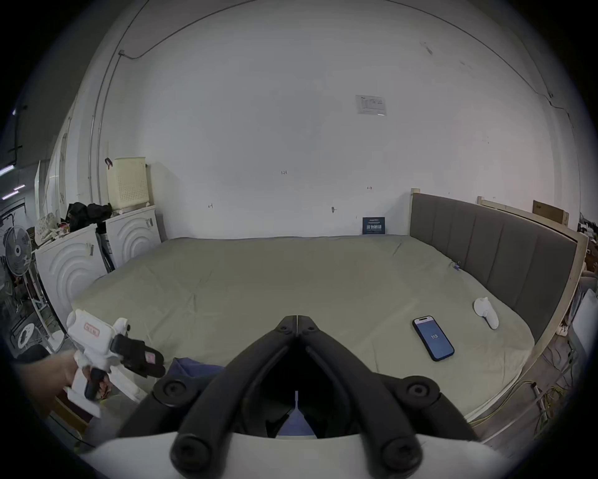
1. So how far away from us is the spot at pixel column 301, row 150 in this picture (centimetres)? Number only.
116.7
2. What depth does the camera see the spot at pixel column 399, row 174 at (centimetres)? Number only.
113.5
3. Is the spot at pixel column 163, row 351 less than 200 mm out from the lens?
No.
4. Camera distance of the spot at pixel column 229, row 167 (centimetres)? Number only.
125.1
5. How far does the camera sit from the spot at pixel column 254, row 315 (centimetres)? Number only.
50.0
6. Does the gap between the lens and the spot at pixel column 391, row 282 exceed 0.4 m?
Yes.
